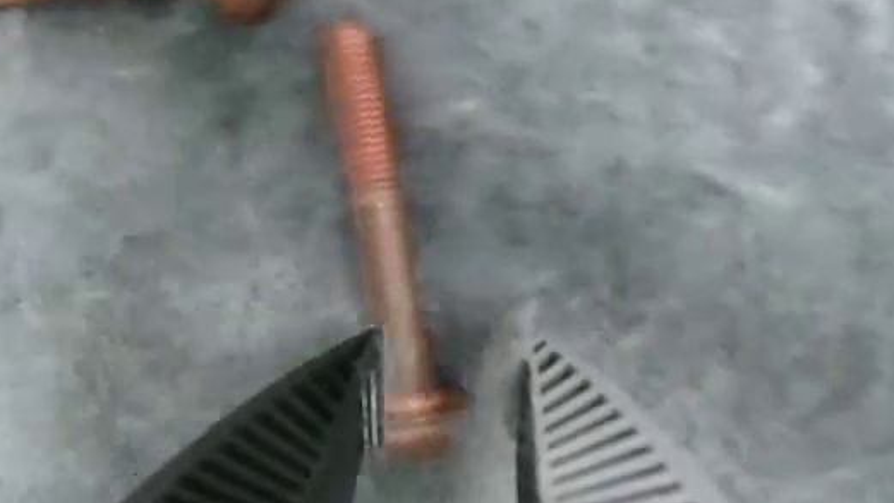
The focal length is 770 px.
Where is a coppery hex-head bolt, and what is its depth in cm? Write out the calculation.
Location: (421, 407)
Endpoints: (359, 23), (430, 455)
Size in the image = √((430 − 359)² + (455 − 23)²) = 438 px
Real size ≈ 7.5 cm
Depth = focal length × real size ÷ size in the image = 770 × 7.5 ÷ 438 = 13.2 cm
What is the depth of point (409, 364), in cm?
13.5
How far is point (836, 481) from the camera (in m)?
0.128
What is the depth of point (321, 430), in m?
0.107
